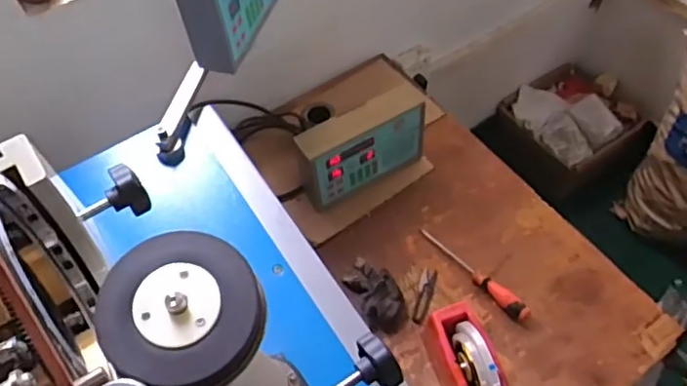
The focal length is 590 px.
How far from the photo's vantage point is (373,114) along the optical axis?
970mm

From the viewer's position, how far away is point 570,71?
180.9 cm

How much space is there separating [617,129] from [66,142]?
4.686 feet

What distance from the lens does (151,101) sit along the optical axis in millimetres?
933

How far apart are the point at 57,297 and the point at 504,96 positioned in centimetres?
140.5

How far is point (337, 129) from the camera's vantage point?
970 millimetres

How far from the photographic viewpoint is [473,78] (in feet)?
5.203

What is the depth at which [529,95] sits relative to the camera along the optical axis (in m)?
1.916

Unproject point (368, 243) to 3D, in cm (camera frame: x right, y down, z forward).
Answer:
(4.3, 8.8, 102.1)

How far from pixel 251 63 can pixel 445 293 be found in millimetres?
547

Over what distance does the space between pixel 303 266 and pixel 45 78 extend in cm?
47.8

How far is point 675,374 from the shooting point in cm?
129.7

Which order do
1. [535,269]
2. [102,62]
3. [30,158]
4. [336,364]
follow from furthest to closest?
1. [535,269]
2. [102,62]
3. [336,364]
4. [30,158]

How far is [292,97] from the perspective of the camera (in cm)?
118.0

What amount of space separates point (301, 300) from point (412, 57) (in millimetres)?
771

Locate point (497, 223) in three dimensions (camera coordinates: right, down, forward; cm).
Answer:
(26.8, 5.4, 102.1)

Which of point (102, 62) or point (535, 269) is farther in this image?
point (535, 269)

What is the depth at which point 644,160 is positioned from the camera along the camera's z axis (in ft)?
5.282

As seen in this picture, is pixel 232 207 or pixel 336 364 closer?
pixel 336 364

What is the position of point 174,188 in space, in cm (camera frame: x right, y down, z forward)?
(-23.2, -0.6, 80.2)

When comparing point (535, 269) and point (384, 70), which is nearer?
point (535, 269)

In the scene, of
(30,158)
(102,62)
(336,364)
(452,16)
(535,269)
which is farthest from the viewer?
(452,16)

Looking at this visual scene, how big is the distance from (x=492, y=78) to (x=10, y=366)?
1.466 m
